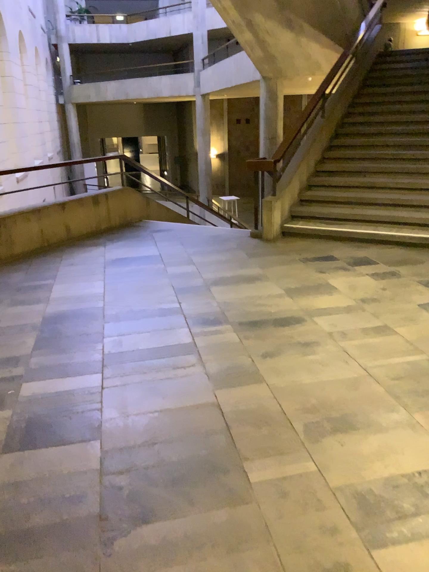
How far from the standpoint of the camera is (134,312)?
12.0 feet

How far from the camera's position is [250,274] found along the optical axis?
4.43 metres

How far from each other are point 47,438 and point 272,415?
3.61ft

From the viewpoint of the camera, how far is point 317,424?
7.55ft

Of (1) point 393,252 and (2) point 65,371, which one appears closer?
(2) point 65,371

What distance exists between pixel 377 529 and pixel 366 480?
255 mm

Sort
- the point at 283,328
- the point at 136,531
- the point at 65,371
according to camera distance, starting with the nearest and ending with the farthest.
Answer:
the point at 136,531 < the point at 65,371 < the point at 283,328

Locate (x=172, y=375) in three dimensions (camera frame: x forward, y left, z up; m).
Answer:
(2.79, 0.24, -0.56)

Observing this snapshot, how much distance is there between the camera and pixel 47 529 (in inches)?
68.8

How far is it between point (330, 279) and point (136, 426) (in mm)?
2490

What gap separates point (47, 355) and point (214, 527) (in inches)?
68.4

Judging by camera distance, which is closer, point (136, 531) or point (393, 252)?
point (136, 531)

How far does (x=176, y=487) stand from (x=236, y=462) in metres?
0.29

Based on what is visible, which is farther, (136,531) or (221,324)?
(221,324)

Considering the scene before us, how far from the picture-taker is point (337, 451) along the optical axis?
2117mm

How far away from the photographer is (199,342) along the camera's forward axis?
3180mm

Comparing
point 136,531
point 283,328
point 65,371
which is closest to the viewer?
point 136,531

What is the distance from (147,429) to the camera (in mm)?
2309

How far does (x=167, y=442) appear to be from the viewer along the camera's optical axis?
2209 millimetres

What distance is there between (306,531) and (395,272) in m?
3.11

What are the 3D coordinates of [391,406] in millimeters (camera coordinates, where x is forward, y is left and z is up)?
(2418, -906, -648)

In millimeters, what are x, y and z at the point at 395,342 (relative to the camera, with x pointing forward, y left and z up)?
(3080, -1183, -404)

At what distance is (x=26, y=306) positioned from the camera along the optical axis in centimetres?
386
